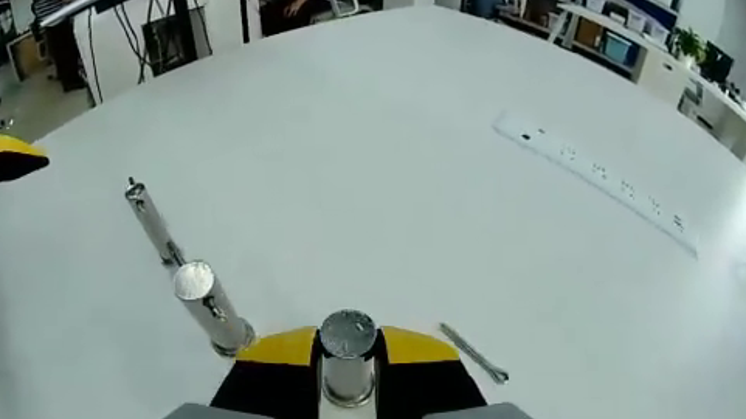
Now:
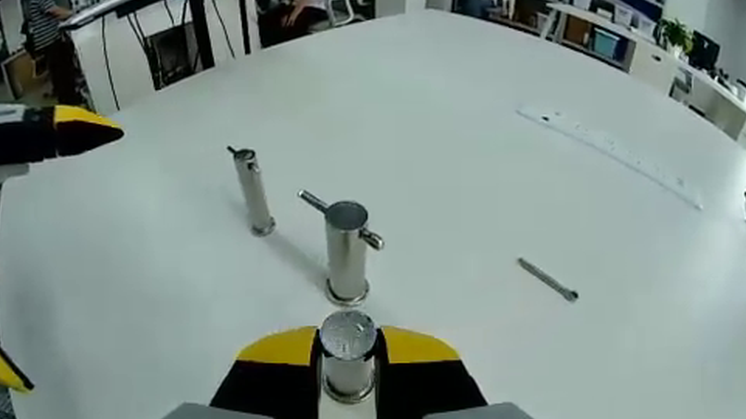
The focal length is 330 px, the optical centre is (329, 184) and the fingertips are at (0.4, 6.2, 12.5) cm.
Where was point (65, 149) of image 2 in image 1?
[3, 176]
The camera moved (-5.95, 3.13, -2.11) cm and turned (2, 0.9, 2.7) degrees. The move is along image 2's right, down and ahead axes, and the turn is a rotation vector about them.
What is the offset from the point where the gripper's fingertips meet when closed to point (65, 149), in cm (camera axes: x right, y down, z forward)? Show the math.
In image 1: (3, 176)
Lens distortion: too large to triangulate
Depth ~ 14.8 cm
Right of the camera ~ -15.6 cm
Down from the camera ~ -2.0 cm
Offset = (right, down, depth) - fingertips = (-15.6, -2.0, 14.8) - (0.4, 6.2, 12.5) = (-16.0, -8.2, 2.3) cm
Between the fingers? no
